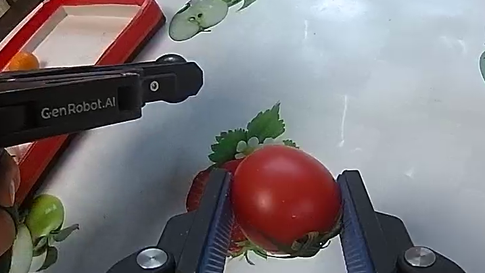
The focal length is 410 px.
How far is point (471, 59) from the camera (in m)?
0.229
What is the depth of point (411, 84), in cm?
23.1
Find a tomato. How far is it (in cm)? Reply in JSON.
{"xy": [284, 195], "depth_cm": 10.6}
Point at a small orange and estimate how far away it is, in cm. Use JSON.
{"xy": [25, 59], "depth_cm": 36.0}
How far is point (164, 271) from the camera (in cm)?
7.2
